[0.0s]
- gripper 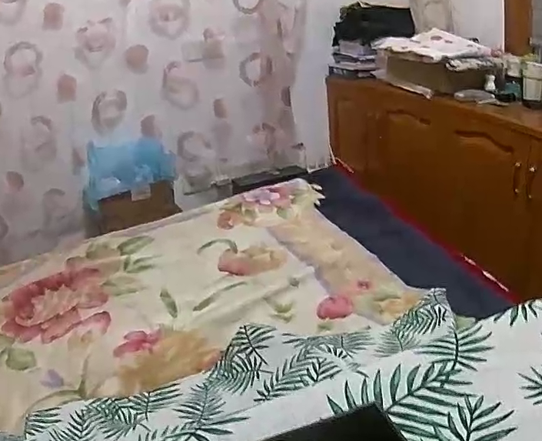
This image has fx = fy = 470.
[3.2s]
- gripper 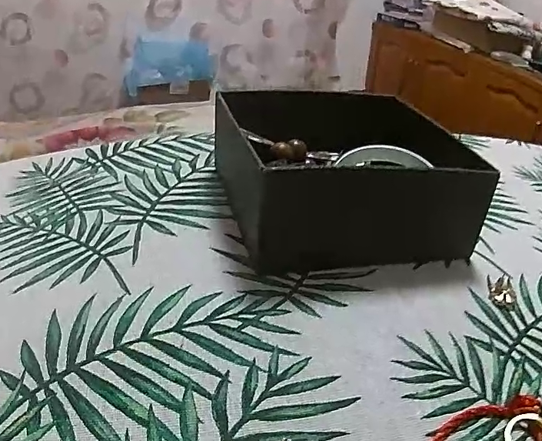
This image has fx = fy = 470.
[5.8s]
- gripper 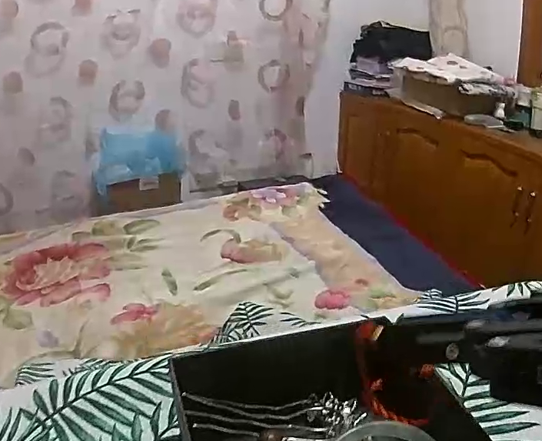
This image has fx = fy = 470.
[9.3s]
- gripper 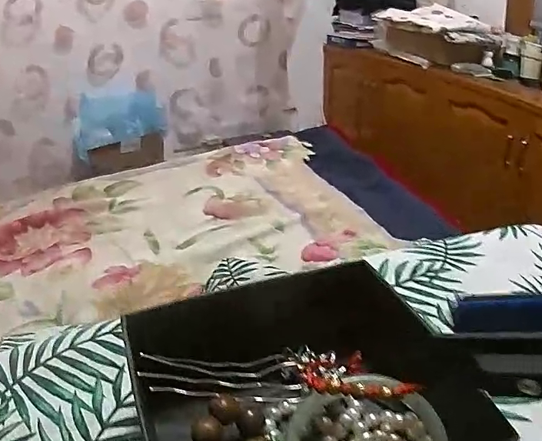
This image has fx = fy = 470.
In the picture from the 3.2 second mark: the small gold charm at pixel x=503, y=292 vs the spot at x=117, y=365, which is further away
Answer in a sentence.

When the small gold charm at pixel x=503, y=292 and the spot at x=117, y=365 are compared by camera distance, the farther is the small gold charm at pixel x=503, y=292.

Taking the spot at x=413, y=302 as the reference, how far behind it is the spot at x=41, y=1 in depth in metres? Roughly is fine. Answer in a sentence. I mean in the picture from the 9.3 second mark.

The front-to-back separation from the spot at x=413, y=302 back to the spot at x=41, y=1 is 1.3 metres.

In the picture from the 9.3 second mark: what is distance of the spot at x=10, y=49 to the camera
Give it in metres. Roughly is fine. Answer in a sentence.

In camera coordinates, the spot at x=10, y=49 has a depth of 1.6 metres.

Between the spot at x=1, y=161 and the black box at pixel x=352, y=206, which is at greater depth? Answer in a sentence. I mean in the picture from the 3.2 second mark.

Comparing how far the spot at x=1, y=161 and the black box at pixel x=352, y=206 are from the camera, the farther is the spot at x=1, y=161.

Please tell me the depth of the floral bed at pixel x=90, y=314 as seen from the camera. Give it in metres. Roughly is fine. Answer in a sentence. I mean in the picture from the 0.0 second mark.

From where the picture was taken, the floral bed at pixel x=90, y=314 is about 1.0 metres away.

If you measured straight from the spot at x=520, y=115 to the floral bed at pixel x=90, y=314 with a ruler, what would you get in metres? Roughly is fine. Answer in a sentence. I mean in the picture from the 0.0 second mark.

The spot at x=520, y=115 and the floral bed at pixel x=90, y=314 sit about 1.4 metres from each other.

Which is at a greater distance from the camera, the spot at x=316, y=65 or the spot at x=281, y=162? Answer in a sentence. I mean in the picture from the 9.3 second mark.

Of the spot at x=316, y=65 and the spot at x=281, y=162, the more distant from the viewpoint is the spot at x=316, y=65.

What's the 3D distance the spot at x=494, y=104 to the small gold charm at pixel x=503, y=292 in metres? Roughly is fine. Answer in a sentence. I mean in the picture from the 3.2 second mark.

Going straight from the spot at x=494, y=104 to the small gold charm at pixel x=503, y=292 covers 1.6 metres.

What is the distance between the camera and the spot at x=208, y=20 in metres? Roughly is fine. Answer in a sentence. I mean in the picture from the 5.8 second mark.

The depth of the spot at x=208, y=20 is 1.9 metres.

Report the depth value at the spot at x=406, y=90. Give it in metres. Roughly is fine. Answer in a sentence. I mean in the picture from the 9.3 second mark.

The spot at x=406, y=90 is at a depth of 1.8 metres.

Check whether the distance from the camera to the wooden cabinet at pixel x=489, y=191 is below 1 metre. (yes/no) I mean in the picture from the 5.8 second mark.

No.

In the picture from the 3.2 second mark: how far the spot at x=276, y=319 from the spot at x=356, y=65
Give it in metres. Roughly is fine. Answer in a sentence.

Taking depth into account, the spot at x=276, y=319 and the spot at x=356, y=65 are 2.3 metres apart.

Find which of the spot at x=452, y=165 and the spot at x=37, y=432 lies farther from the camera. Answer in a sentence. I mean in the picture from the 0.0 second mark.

From the camera's viewpoint, the farther of the spot at x=452, y=165 and the spot at x=37, y=432 is the spot at x=452, y=165.

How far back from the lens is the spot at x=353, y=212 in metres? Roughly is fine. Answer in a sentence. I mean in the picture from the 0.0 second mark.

The spot at x=353, y=212 appears at a camera distance of 1.3 metres.

